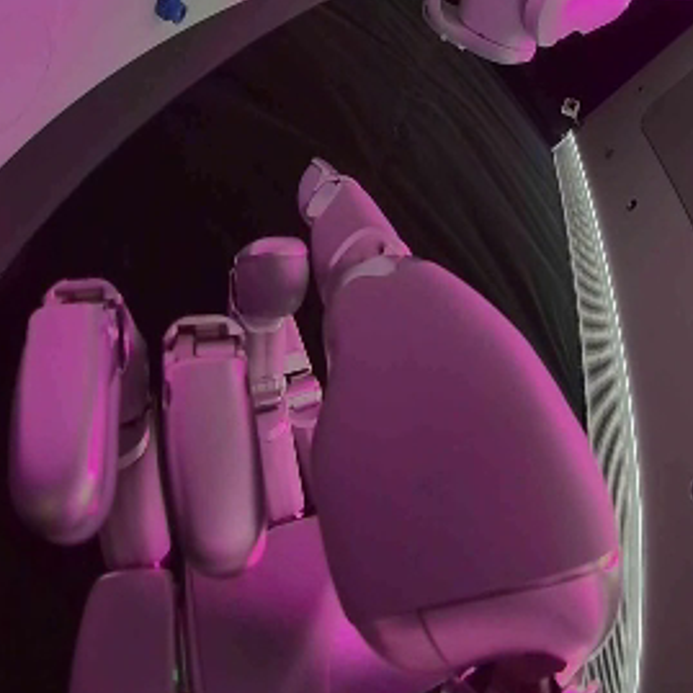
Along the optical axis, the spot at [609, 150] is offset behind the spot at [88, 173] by 1580 millimeters.
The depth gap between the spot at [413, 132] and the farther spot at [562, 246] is 621 millimeters.
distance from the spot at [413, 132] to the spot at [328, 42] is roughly 402 millimeters
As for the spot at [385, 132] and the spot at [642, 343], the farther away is the spot at [642, 343].
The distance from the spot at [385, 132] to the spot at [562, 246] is 1364 millimeters.
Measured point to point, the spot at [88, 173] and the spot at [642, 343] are 1831 millimeters apart.
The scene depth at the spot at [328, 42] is 1013 millimeters.
